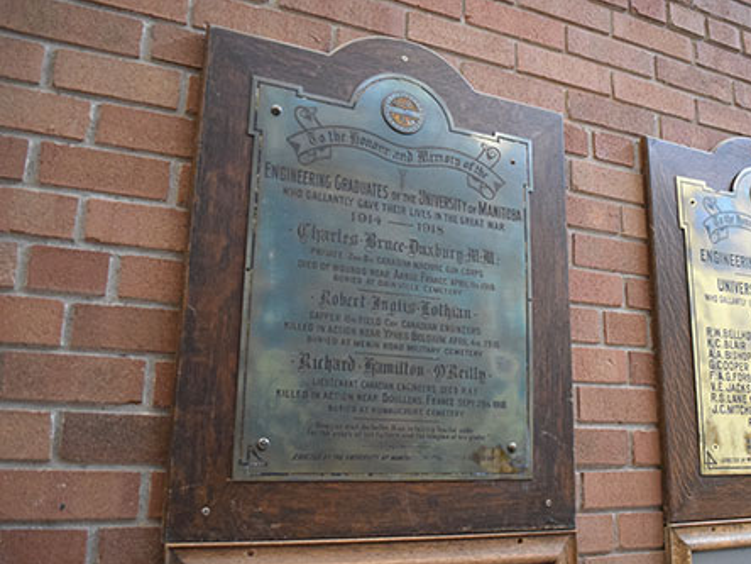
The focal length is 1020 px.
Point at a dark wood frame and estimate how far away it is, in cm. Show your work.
Location: (222, 324)
Opposite edges: (323, 55), (369, 532)
Apparent size = sqrt((369 - 323)**2 + (532 - 55)**2) = 479 px
Physical size ~ 60.9 cm
Depth = focal length * physical size / apparent size = 1020 * 60.9 / 479 = 129.7 cm
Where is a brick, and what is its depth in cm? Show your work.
Location: (263, 21)
Opposite edges: (195, 5), (330, 38)
Apparent size = sqrt((330 - 195)**2 + (38 - 5)**2) = 139 px
Physical size ~ 18.9 cm
Depth = focal length * physical size / apparent size = 1020 * 18.9 / 139 = 138.7 cm
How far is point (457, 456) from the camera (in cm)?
134.4
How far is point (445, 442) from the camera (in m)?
1.341
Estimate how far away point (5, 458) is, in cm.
114.7
